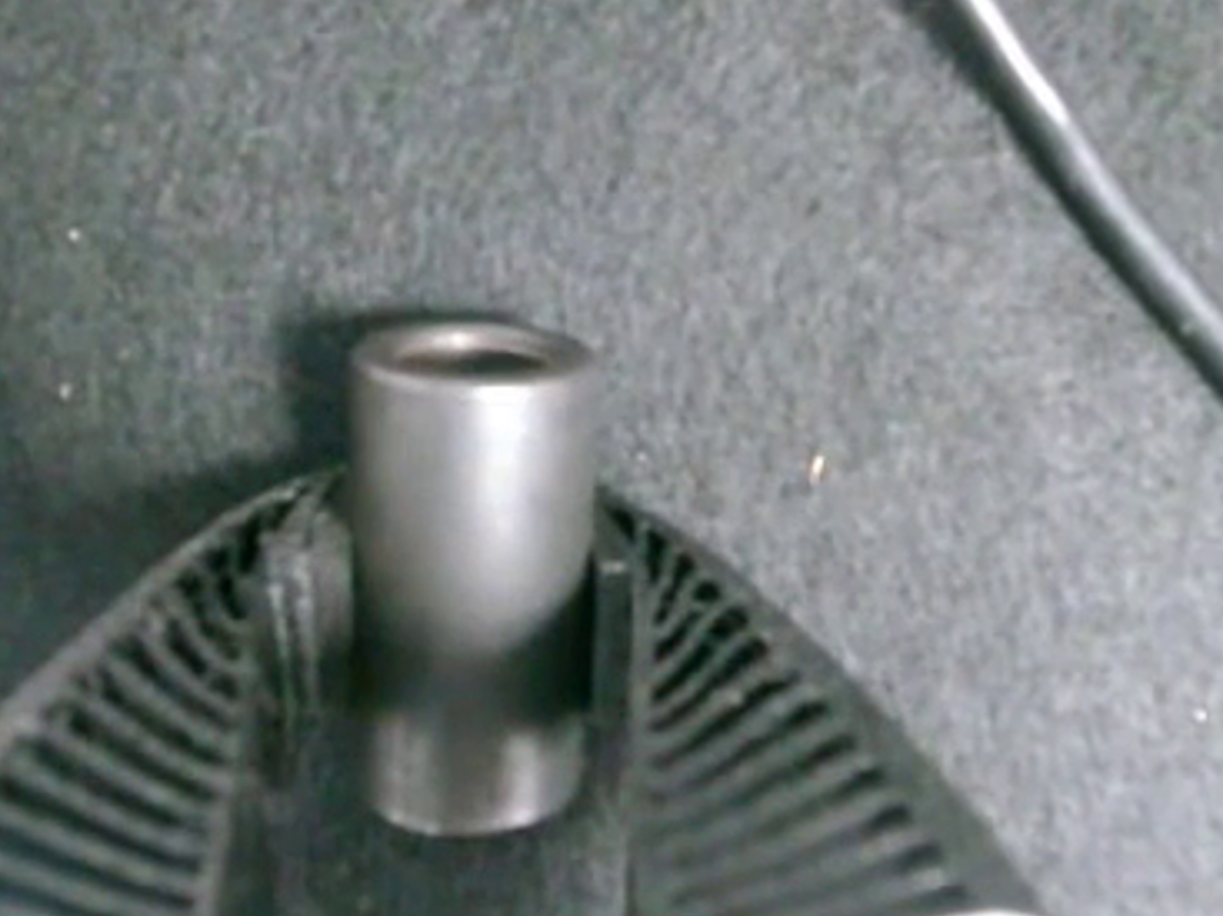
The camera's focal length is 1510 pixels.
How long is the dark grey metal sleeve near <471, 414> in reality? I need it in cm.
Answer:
3.9
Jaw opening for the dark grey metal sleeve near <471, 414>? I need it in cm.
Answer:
1.7
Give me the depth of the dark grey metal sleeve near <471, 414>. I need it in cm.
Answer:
11.0
